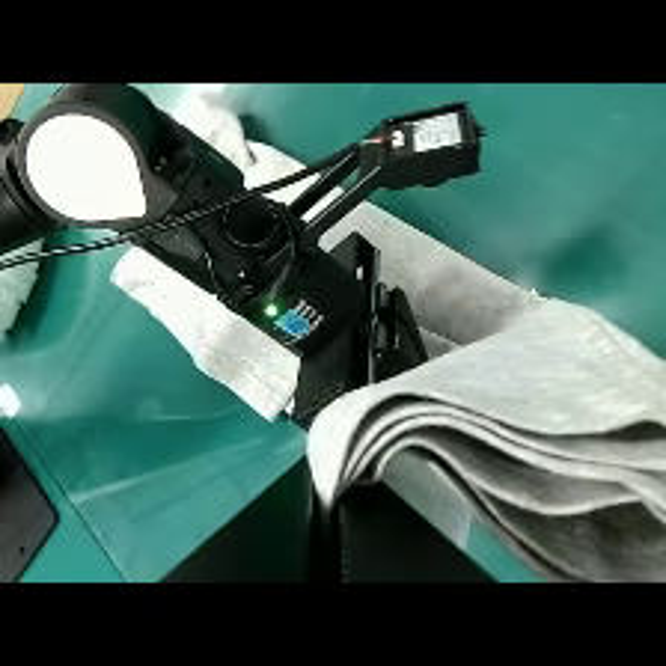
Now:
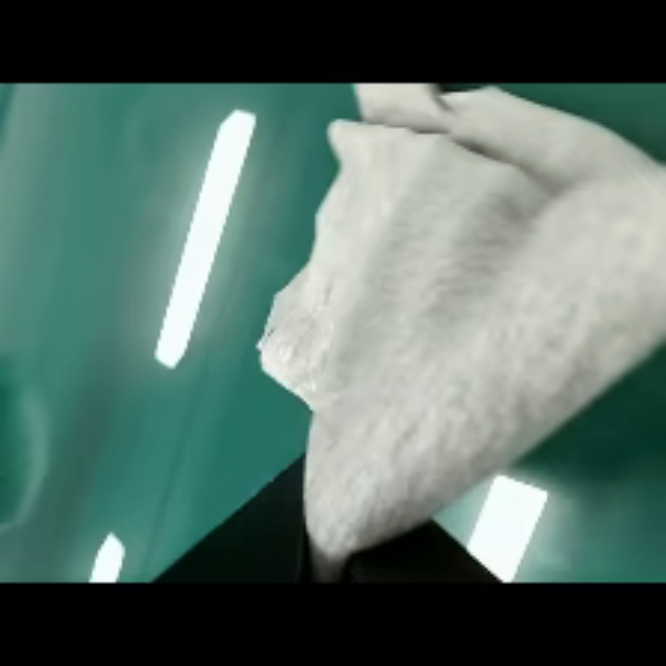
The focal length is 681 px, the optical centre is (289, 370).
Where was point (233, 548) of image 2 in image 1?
on the gripper
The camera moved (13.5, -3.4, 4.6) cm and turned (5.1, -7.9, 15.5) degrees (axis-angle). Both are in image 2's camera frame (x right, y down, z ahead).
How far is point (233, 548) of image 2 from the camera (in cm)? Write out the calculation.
In image 1: it moves with the camera, so can't triangulate
Depth by eye ≈ 11.7 cm
